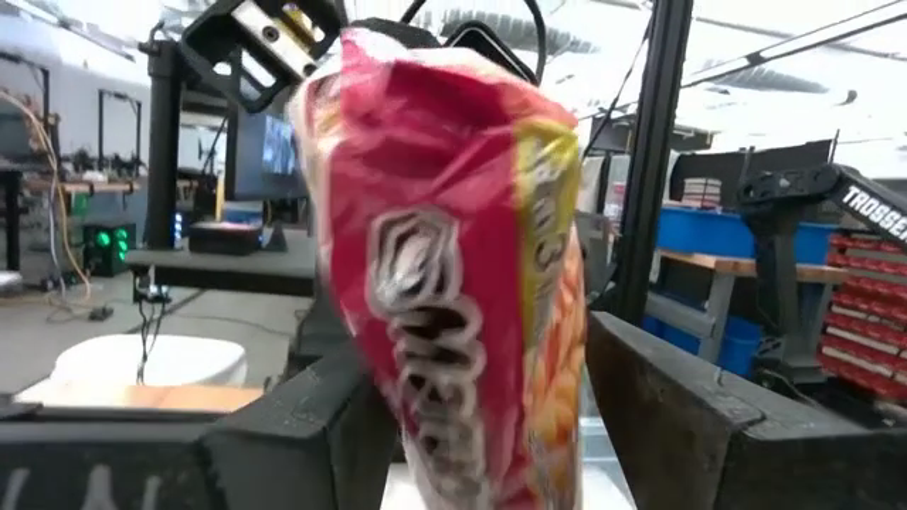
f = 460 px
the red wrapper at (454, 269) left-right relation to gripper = left
